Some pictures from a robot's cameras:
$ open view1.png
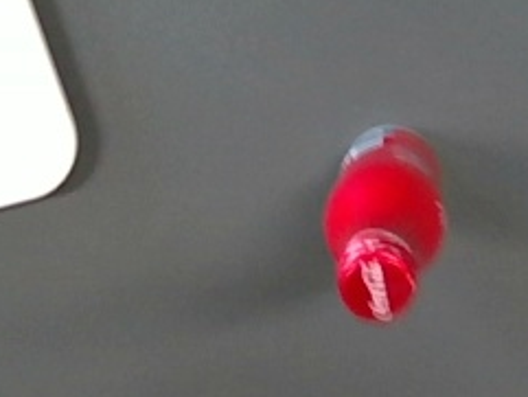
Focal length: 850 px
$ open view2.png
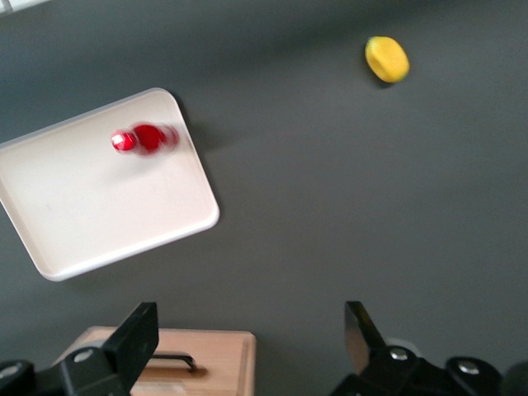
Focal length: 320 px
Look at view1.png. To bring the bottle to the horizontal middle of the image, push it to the left.
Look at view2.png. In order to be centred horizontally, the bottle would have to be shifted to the right.
